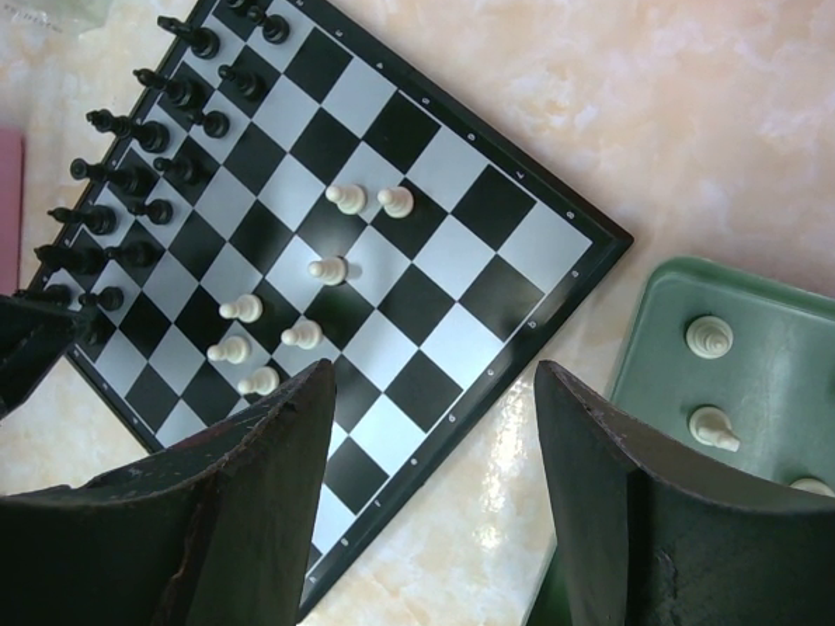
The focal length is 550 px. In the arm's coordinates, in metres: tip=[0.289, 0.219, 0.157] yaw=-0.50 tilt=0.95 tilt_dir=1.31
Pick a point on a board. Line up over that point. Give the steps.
Board: at (459, 287)
Where the gripper would land: (518, 349)
Error right in the image ≈ -0.029 m
Error up in the image ≈ 0.031 m
Image right, in the arm's axes = (cos(yaw), sin(yaw)) = (cos(-0.50), sin(-0.50)) = (0.878, -0.479)
Image up, in the arm's axes = (-sin(yaw), cos(yaw)) = (0.479, 0.878)
Move = error right × image right + error up × image up = -0.029 × (0.878, -0.479) + 0.031 × (0.479, 0.878) = (-0.011, 0.041) m
Target = tip + move = (0.289, 0.219) + (-0.011, 0.041) = (0.278, 0.260) m
Distance to move = √((-0.011)² + 0.041²) = 0.042 m
Already lined up (within 0.02 m)? 0.042 ≥ 0.02, so no
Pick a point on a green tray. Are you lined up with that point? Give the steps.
Green tray: at (806, 345)
Where the gripper would land: (518, 349)
Error right in the image ≈ 0.128 m
Error up in the image ≈ 0.004 m
Image right, in the arm's axes = (cos(yaw), sin(yaw)) = (cos(-0.50), sin(-0.50)) = (0.878, -0.479)
Image up, in the arm's axes = (-sin(yaw), cos(yaw)) = (0.479, 0.878)
Move = error right × image right + error up × image up = 0.128 × (0.878, -0.479) + 0.004 × (0.479, 0.878) = (0.114, -0.058) m
Target = tip + move = (0.289, 0.219) + (0.114, -0.058) = (0.403, 0.161) m
Distance to move = √(0.114² + (-0.058)²) = 0.128 m
Lined up (within 0.02 m)? 0.128 ≥ 0.02, so no
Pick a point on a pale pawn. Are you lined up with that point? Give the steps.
Pale pawn: at (244, 308)
Where the gripper would land: (518, 349)
Error right in the image ≈ -0.149 m
Error up in the image ≈ 0.019 m
Image right, in the arm's axes = (cos(yaw), sin(yaw)) = (cos(-0.50), sin(-0.50)) = (0.878, -0.479)
Image up, in the arm's axes = (-sin(yaw), cos(yaw)) = (0.479, 0.878)
Move = error right × image right + error up × image up = -0.149 × (0.878, -0.479) + 0.019 × (0.479, 0.878) = (-0.122, 0.088) m
Target = tip + move = (0.289, 0.219) + (-0.122, 0.088) = (0.167, 0.307) m
Distance to move = √((-0.122)² + 0.088²) = 0.150 m
Lined up (within 0.02 m)? 0.150 ≥ 0.02, so no
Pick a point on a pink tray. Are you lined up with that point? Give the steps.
Pink tray: at (10, 139)
Where the gripper would land: (518, 349)
Error right in the image ≈ -0.356 m
Error up in the image ≈ 0.135 m
Image right, in the arm's axes = (cos(yaw), sin(yaw)) = (cos(-0.50), sin(-0.50)) = (0.878, -0.479)
Image up, in the arm's axes = (-sin(yaw), cos(yaw)) = (0.479, 0.878)
Move = error right × image right + error up × image up = -0.356 × (0.878, -0.479) + 0.135 × (0.479, 0.878) = (-0.248, 0.289) m
Target = tip + move = (0.289, 0.219) + (-0.248, 0.289) = (0.041, 0.508) m
Distance to move = √((-0.248)² + 0.289²) = 0.381 m
Lined up (within 0.02 m)? 0.381 ≥ 0.02, so no
